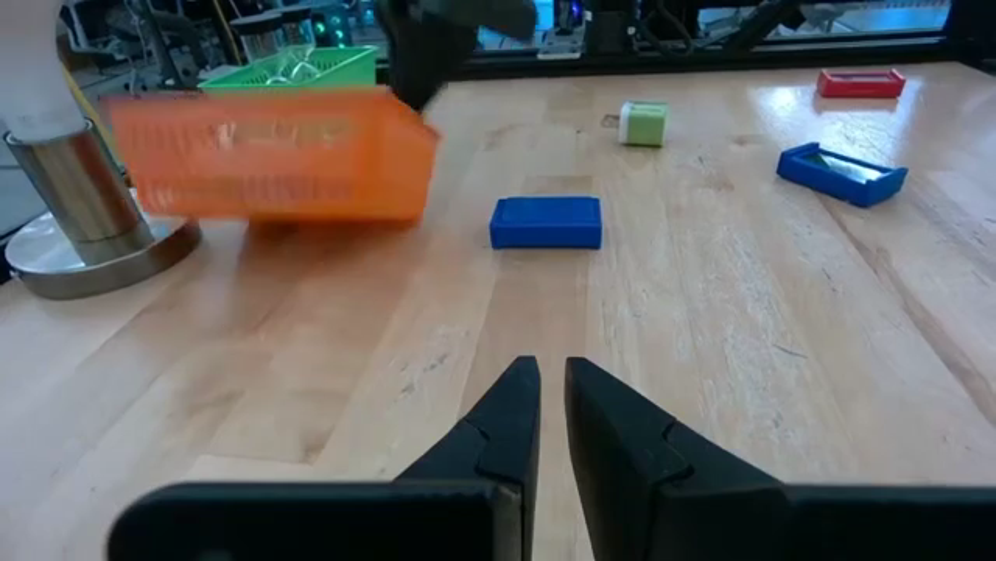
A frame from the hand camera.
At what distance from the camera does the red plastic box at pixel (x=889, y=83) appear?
43.7 centimeters

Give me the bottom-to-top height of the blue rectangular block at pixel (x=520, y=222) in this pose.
1.6 centimeters

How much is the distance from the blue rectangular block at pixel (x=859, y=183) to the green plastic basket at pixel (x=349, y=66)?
42.9 centimeters

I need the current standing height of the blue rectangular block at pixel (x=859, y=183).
1.6 centimeters

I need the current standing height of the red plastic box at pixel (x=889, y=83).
1.5 centimeters

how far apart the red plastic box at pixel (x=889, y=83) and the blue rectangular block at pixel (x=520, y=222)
39.1 centimeters

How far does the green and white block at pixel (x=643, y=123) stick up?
2.8 centimeters

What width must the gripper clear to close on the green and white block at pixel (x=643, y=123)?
3.5 centimeters

